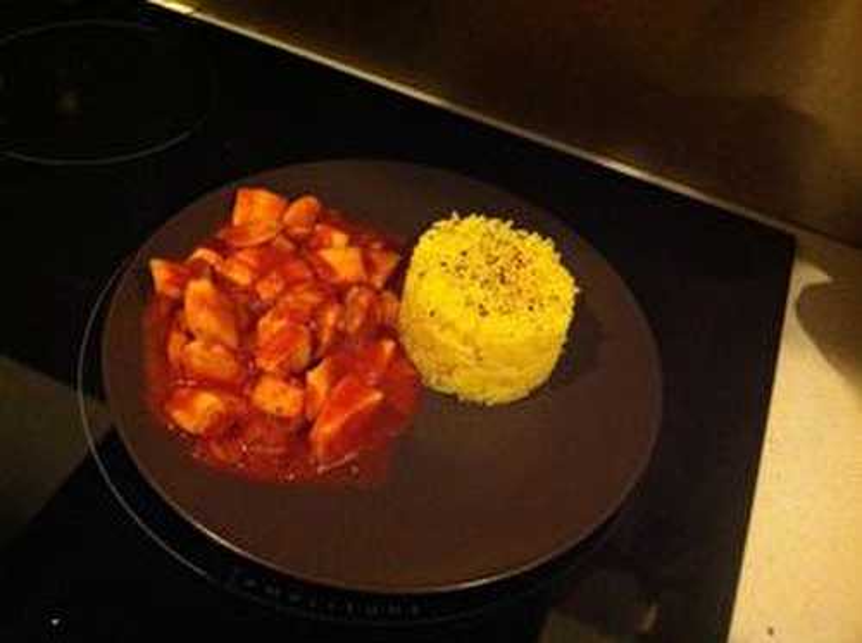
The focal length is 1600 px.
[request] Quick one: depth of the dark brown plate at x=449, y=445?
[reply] From the look of it, the dark brown plate at x=449, y=445 is 76.7 centimetres from the camera.
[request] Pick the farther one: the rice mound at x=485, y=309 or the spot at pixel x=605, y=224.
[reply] Looking at the rice mound at x=485, y=309 and the spot at pixel x=605, y=224, the one further back is the spot at pixel x=605, y=224.
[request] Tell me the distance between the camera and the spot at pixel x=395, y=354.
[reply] The spot at pixel x=395, y=354 sits 78.5 centimetres from the camera.
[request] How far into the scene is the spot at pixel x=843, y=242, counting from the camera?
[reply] From the lens, the spot at pixel x=843, y=242 is about 95.1 centimetres away.
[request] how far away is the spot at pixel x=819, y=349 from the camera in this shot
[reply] The range from the camera to the spot at pixel x=819, y=349 is 87.8 centimetres.
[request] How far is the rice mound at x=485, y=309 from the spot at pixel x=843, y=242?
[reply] Measured in 3D, the distance from the rice mound at x=485, y=309 to the spot at pixel x=843, y=242 is 28.7 centimetres.
